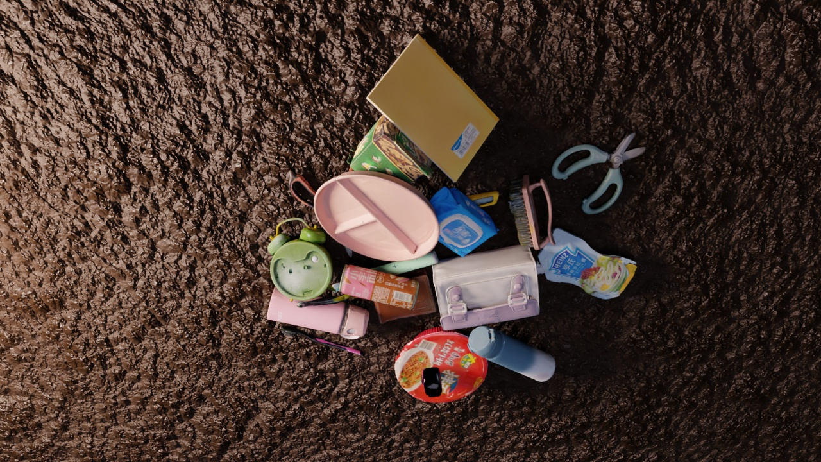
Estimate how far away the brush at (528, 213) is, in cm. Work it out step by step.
Edge pixels: (524, 175), (539, 249)
Actual size across the line of sight ≈ 14.1 cm
Apparent size = √((539 - 524)² + (249 - 175)²) = 76 px
Focal length ≈ 590 px
Depth = focal length × actual size / apparent size = 590 × 14.1 / 76 = 109.5 cm
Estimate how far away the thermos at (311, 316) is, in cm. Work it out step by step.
Edge pixels: (269, 302), (367, 326)
Actual size across the line of sight ≈ 20.5 cm
Apparent size = √((367 - 269)² + (326 - 302)²) = 101 px
Depth = focal length × actual size / apparent size = 590 × 20.5 / 101 = 119.8 cm
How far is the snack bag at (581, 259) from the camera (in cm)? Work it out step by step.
Edge pixels: (542, 249), (627, 286)
Actual size across the line of sight ≈ 18.3 cm
Apparent size = √((627 - 542)² + (286 - 249)²) = 93 px
Depth = focal length × actual size / apparent size = 590 × 18.3 / 93 = 116.1 cm
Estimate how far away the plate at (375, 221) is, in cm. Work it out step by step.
Edge pixels: (314, 196), (438, 237)
Actual size across the line of sight ≈ 23.2 cm
Apparent size = √((438 - 314)² + (237 - 196)²) = 131 px
Depth = focal length × actual size / apparent size = 590 × 23.2 / 131 = 104.5 cm
